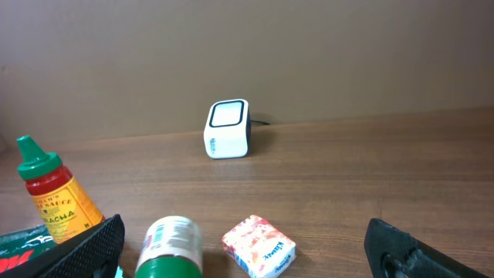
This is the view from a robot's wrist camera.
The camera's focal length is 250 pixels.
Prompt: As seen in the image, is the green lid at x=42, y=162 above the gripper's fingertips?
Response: Yes.

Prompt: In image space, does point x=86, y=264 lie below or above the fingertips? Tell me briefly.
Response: In the image, point x=86, y=264 is below the fingertips.

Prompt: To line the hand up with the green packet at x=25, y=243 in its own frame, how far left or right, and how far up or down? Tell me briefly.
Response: Shift 32.4 cm to the left and 22.1 cm down.

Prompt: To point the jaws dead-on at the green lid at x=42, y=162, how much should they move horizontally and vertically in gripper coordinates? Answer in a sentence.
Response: It's 22.8 cm to the left and 6.9 cm down in the gripper's frame.

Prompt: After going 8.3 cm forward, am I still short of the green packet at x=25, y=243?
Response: yes

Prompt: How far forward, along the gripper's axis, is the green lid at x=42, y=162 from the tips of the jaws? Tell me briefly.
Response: It's 16.8 cm.

